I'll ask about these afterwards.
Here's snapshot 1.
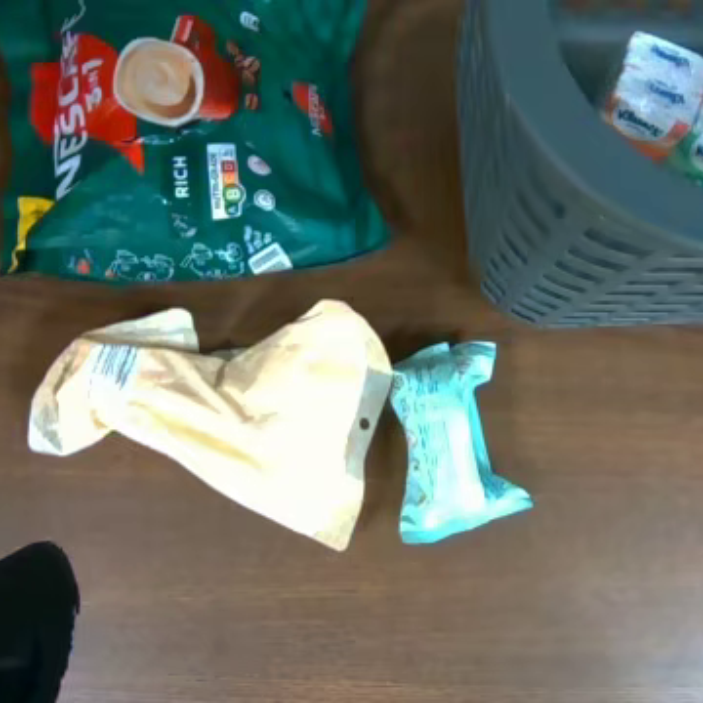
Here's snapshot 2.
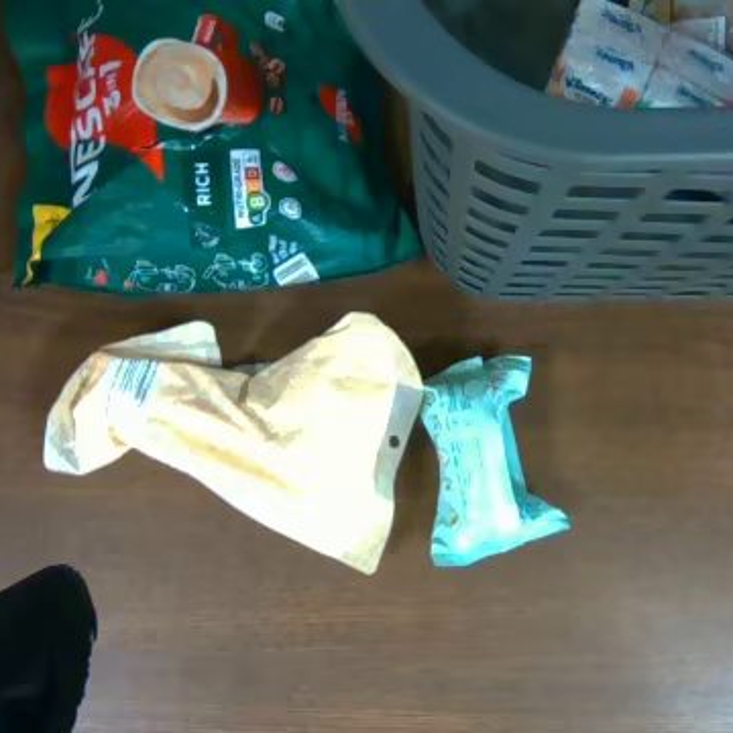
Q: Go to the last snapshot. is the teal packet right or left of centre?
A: right
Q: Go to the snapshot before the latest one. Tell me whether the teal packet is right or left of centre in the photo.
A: right
